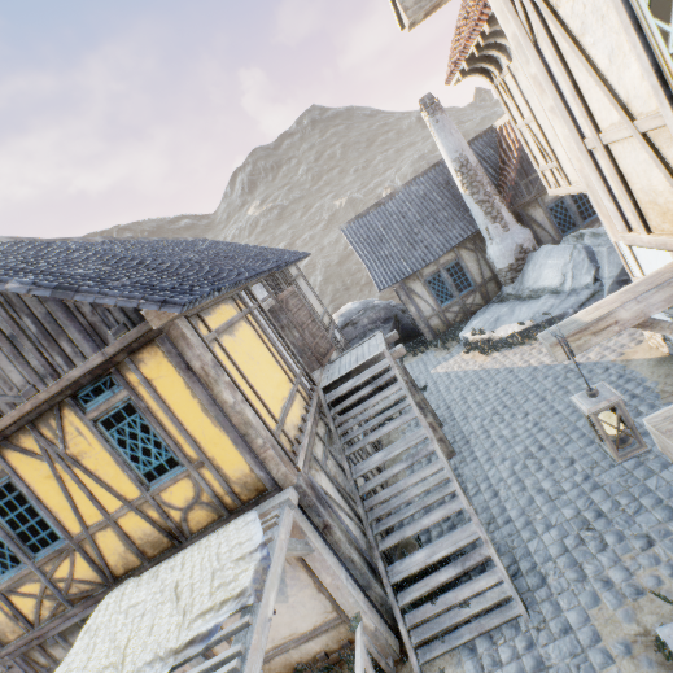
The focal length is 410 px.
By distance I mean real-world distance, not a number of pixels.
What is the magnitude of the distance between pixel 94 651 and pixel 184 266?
5540mm

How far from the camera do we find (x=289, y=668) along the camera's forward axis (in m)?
6.99

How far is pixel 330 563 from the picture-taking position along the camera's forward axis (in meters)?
5.99

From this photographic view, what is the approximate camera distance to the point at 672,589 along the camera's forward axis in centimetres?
492

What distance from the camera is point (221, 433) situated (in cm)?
601

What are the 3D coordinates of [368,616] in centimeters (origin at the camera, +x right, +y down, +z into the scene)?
(48, 402, 616)

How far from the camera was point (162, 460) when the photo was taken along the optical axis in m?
6.15

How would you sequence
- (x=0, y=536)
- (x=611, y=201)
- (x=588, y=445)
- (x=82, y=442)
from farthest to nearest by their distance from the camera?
(x=588, y=445) > (x=0, y=536) > (x=82, y=442) > (x=611, y=201)

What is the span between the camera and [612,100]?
283cm

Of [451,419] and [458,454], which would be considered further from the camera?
[451,419]

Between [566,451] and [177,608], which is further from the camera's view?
[566,451]

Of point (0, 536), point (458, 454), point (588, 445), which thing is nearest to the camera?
point (0, 536)

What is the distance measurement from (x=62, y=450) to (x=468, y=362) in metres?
11.1

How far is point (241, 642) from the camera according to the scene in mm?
3869

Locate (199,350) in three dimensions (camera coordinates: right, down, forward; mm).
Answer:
(-1875, 181, 5768)

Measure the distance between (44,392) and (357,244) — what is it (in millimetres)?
13552

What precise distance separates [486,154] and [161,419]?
633 inches

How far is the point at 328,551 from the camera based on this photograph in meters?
6.14

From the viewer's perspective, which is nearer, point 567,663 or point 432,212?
point 567,663

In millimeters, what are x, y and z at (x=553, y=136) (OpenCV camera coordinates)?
(3589, -3312, 6604)

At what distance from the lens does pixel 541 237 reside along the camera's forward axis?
50.0ft

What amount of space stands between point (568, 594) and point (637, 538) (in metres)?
1.21

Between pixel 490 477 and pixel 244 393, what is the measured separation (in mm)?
5320
